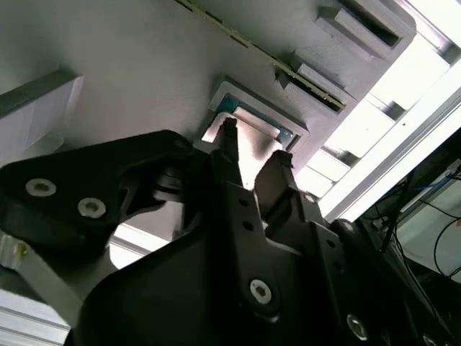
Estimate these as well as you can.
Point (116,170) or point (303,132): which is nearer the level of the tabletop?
point (303,132)
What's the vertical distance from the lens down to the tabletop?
16.4 cm
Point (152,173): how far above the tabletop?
7.7 cm
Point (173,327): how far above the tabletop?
13.3 cm
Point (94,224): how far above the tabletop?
11.5 cm
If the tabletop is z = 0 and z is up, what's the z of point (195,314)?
13.0 cm
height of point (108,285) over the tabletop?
12.8 cm
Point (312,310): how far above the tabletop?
12.3 cm
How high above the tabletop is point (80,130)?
0.0 cm
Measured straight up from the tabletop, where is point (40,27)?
0.0 cm
